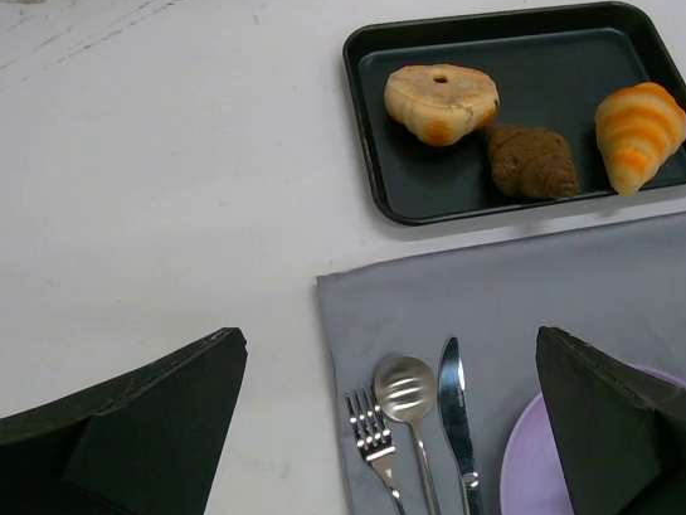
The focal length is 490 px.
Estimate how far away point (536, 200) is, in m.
0.440
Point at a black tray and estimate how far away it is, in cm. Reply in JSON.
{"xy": [558, 59], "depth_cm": 53.2}
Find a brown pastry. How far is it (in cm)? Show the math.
Position in the image: (530, 158)
Edges: (490, 161), (572, 161)
Size in the image = 572 - 490 = 82 px
True size ≈ 6.9 cm
Depth = focal length × true size / size in the image = 490 × 6.9 / 82 = 41.2 cm
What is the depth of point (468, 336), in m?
0.405
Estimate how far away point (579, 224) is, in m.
0.457
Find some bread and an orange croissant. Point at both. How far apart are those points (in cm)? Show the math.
Bread: pixel (441, 101), depth ≈ 43.3 cm
Orange croissant: pixel (642, 126), depth ≈ 43.6 cm
Gap across the image ≈ 18.1 cm
Depth gap = 43.6 - 43.3 = 0.3 cm
Distance = √(gap across the image² + depth gap²) = √(18.1² + 0.3²) = 18.1 cm
